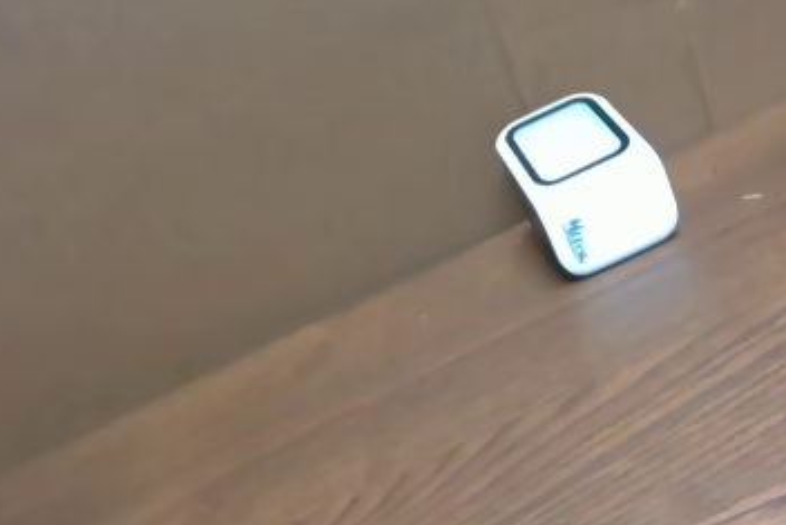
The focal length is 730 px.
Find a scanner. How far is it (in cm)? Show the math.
Pixel: (586, 186)
Endpoints: (530, 211), (653, 148)
Size in pixels = sqrt((653 - 530)^2 + (211 - 148)^2) = 138 px
True size: about 9.3 cm
Depth = focal length * true size / size in pixels = 730 * 9.3 / 138 = 49.2 cm
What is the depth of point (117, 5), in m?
0.52
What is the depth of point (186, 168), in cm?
58.4
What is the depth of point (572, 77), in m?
0.59
